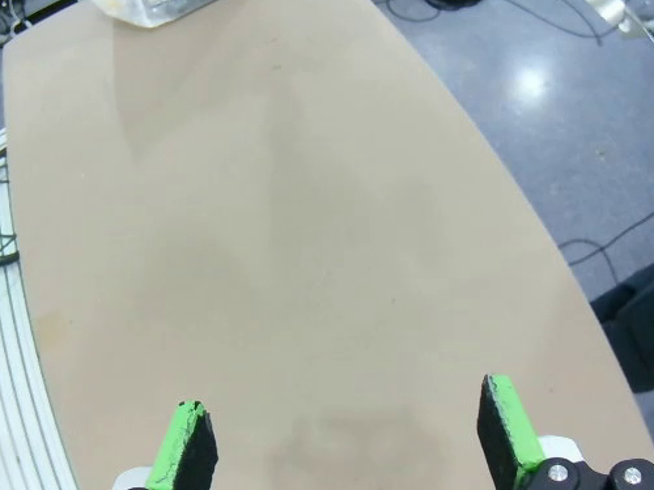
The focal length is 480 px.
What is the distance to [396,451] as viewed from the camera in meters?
0.355

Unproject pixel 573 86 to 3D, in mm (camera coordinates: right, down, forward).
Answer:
(873, -565, 1474)

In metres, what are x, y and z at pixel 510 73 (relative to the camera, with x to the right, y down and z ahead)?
(0.633, -0.589, 1.489)

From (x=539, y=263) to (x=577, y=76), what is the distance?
1.442m

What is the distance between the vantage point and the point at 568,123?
4.618 ft

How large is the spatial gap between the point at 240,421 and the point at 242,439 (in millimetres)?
15

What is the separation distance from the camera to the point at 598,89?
1.475 m

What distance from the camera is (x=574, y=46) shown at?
1563 mm

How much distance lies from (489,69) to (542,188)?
1.551 ft

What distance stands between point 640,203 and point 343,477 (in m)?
1.400

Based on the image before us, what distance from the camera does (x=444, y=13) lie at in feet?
5.302

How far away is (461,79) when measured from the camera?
1.478m

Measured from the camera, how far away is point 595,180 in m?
1.319

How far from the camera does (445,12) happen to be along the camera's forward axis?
1.619 metres

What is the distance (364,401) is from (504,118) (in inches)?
50.39

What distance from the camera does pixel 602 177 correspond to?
1325mm

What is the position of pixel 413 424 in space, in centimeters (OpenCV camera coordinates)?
(7.2, 14.3, 36.3)
